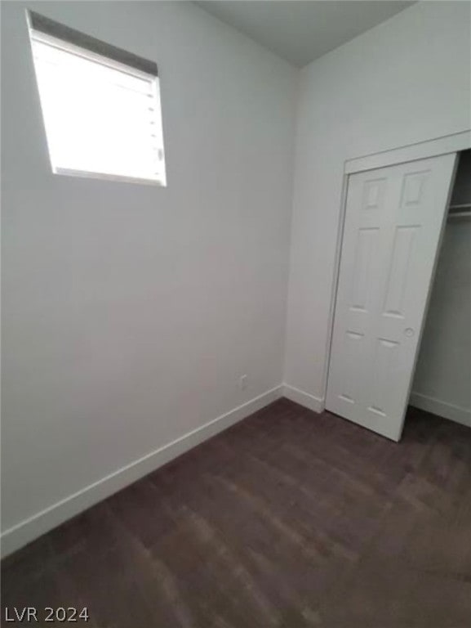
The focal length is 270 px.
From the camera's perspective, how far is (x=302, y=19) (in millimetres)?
1657

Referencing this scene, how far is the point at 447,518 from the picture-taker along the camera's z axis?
1511mm

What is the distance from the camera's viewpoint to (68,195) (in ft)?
4.21

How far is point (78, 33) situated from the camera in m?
1.22

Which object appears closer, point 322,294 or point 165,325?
point 165,325

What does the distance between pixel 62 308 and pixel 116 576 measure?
1293mm

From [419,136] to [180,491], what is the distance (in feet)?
8.78

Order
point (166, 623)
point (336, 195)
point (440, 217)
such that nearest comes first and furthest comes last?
point (166, 623), point (440, 217), point (336, 195)

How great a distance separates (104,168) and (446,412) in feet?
10.6

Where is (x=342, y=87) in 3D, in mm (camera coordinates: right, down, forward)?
(772, -1634, 1935)

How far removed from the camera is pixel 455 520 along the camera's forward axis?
58.9 inches

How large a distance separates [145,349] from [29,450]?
743 mm

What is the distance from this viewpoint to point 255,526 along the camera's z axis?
4.86 ft

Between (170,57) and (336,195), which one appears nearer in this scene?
(170,57)

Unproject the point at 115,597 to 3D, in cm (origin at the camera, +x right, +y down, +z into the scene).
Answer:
(-53, 124, 118)

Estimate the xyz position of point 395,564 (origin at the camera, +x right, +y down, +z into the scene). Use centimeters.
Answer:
(77, 121, 129)

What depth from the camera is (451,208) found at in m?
2.07

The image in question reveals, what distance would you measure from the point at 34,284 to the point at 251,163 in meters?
1.62

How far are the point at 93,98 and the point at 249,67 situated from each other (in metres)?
1.12

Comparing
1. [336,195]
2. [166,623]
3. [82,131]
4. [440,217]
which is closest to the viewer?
[166,623]

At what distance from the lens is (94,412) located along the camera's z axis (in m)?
1.54

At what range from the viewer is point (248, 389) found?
7.93 ft
